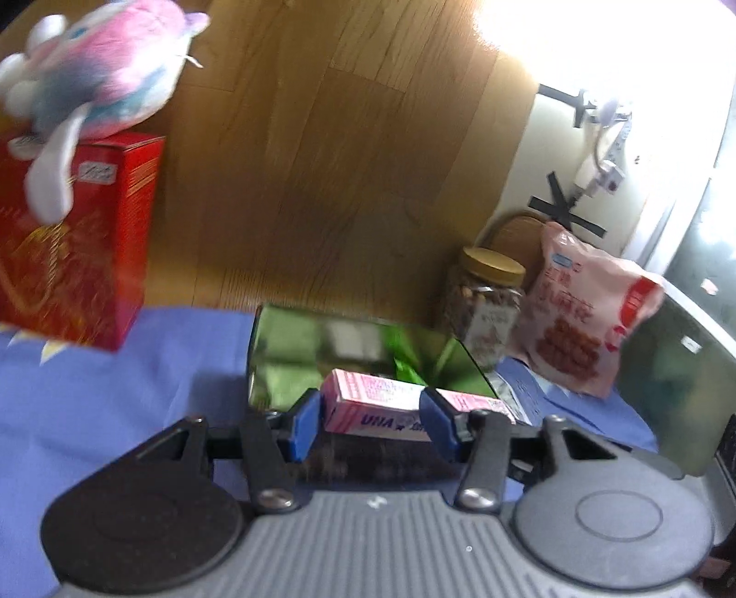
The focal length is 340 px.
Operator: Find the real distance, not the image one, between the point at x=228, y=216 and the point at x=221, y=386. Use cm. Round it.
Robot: approximately 19 cm
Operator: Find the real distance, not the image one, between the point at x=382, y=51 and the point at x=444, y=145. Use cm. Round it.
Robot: approximately 13 cm
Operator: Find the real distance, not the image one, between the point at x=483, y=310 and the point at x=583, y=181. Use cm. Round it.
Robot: approximately 27 cm
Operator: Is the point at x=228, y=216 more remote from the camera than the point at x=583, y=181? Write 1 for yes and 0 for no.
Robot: 0
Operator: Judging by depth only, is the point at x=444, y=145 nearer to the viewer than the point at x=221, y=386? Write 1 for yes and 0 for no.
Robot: 0
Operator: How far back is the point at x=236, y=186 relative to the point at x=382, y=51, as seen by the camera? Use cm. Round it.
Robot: approximately 6 cm
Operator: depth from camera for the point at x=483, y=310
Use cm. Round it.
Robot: approximately 41 cm
